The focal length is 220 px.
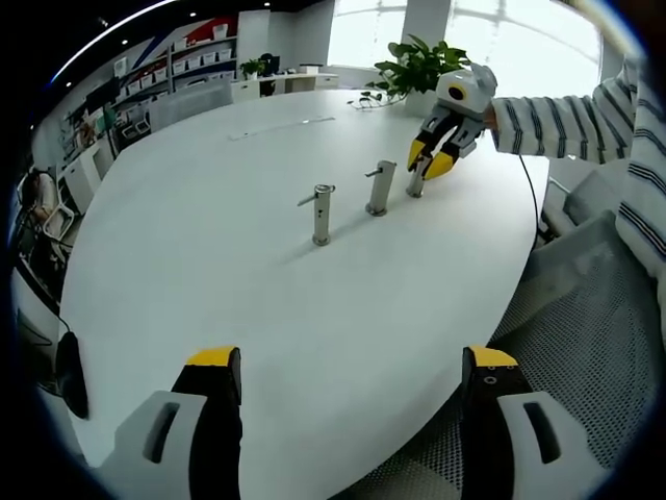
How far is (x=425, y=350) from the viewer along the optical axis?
6.26 inches

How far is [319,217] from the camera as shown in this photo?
0.197m

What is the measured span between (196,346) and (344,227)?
19.1 cm

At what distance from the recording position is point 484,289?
204mm

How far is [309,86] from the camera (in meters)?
2.523

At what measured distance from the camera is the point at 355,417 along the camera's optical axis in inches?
4.81

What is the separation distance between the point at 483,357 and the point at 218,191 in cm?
34.7

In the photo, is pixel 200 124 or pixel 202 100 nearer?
pixel 200 124

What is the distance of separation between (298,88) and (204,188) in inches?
139.99

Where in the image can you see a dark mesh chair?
[583, 313]

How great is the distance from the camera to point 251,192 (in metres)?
0.273

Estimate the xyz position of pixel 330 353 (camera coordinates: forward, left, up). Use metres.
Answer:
(0.153, 0.013, -0.074)

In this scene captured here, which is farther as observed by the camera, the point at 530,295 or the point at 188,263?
the point at 530,295

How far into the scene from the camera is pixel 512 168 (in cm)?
52.4

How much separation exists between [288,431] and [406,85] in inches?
36.56

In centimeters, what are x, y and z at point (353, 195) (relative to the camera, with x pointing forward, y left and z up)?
(28.5, -0.7, 7.8)

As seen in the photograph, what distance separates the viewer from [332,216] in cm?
25.3

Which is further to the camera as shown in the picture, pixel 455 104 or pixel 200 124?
pixel 200 124
